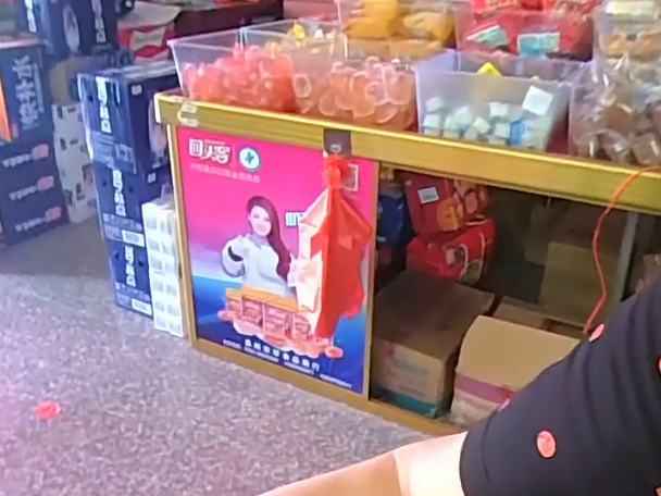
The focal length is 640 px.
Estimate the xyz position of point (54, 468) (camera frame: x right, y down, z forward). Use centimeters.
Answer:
(-64.2, 51.3, 149.4)

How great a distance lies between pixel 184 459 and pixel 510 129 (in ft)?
3.431

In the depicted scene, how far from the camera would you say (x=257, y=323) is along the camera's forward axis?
174.6 cm

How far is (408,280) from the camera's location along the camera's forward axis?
6.067 ft

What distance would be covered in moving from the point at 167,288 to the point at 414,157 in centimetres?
96.8

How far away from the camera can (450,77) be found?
4.521ft

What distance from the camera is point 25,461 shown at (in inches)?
60.78

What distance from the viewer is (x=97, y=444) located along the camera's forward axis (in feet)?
5.109

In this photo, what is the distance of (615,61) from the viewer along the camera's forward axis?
1396mm

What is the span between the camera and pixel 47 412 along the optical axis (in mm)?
1700

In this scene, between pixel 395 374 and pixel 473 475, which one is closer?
pixel 473 475

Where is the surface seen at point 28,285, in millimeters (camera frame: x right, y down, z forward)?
(-1116, 139, 2374)

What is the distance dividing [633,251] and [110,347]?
1.628 metres

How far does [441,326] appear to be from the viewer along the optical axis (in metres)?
1.733

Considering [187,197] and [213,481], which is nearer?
[213,481]

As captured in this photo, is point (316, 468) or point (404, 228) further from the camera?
point (404, 228)

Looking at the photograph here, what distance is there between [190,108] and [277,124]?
10.66 inches

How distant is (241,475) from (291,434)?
182 mm

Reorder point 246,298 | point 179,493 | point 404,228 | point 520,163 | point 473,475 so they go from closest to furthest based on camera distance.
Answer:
1. point 473,475
2. point 520,163
3. point 179,493
4. point 246,298
5. point 404,228

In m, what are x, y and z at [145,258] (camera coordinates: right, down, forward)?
(-0.597, 0.033, 2.067)

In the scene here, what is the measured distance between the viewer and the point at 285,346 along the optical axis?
1.725 meters

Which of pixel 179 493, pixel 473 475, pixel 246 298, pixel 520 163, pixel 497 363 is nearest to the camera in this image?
pixel 473 475

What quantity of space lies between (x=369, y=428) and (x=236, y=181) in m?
0.715
